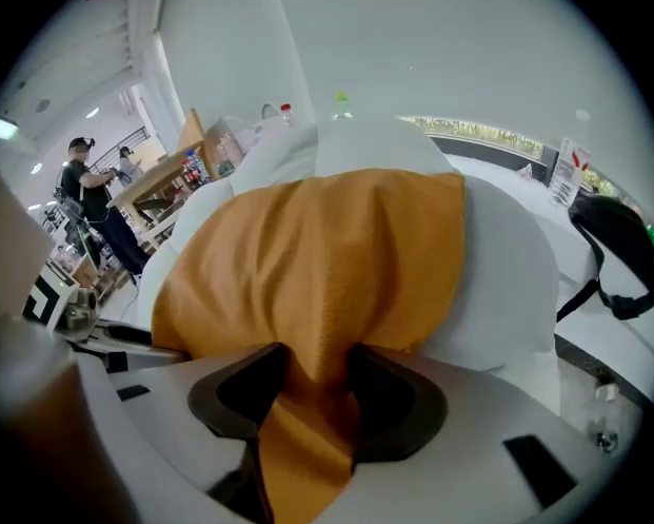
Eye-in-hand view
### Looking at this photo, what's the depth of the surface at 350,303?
~3.8 inches

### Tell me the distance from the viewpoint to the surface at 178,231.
~12.7 inches

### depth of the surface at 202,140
~31.0 inches

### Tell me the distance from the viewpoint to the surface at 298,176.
~10.6 inches

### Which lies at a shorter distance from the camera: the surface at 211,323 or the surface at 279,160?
the surface at 211,323

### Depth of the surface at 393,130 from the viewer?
~8.0 inches

